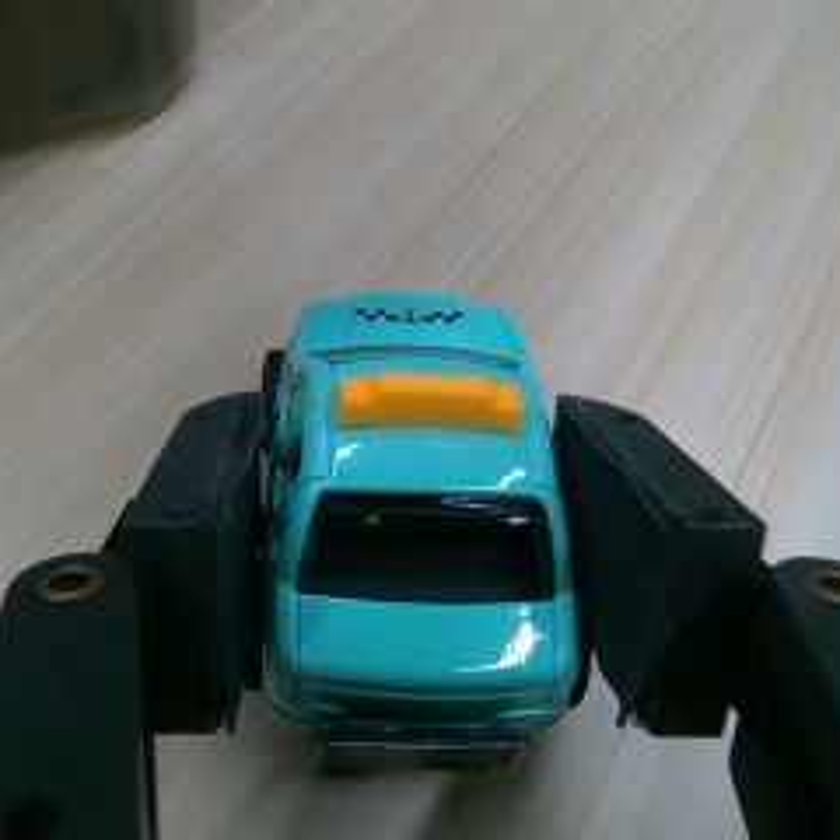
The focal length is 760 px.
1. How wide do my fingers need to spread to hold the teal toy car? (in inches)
1.2
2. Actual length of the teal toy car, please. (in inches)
2.1
